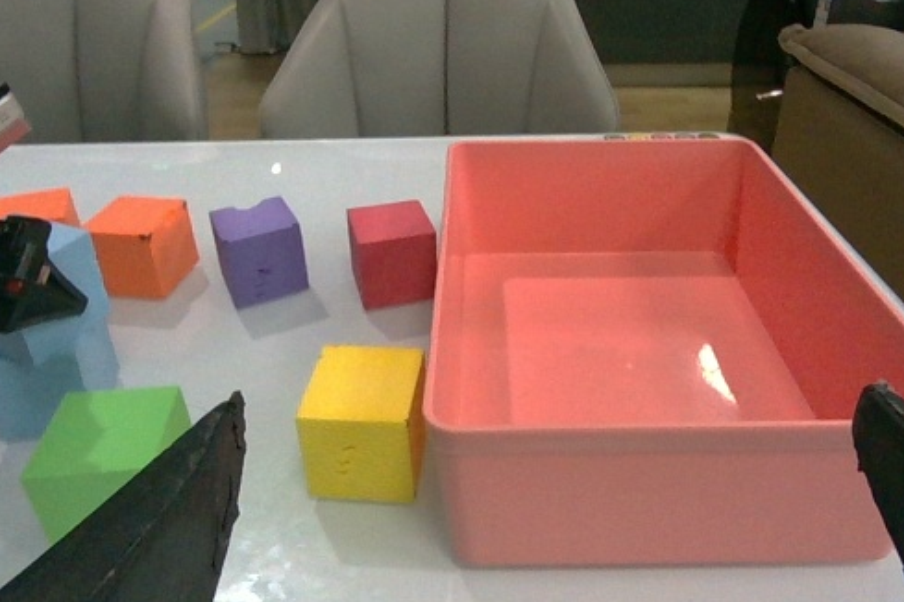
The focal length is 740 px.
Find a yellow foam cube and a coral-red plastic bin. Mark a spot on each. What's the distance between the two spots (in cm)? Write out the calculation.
Yellow foam cube: pixel (361, 429), depth ~ 38.0 cm
Coral-red plastic bin: pixel (657, 346), depth ~ 52.8 cm
Gap in the image plane ~ 19.4 cm
Depth gap = 52.8 - 38.0 = 14.8 cm
Total distance = sqrt(gap in the image plane**2 + depth gap**2) = sqrt(19.4**2 + 14.8**2) = 24.4 cm
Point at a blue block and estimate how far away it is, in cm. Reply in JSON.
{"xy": [21, 394], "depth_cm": 43.6}
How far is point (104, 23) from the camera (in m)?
1.061
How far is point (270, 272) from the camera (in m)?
0.572
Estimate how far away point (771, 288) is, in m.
0.535
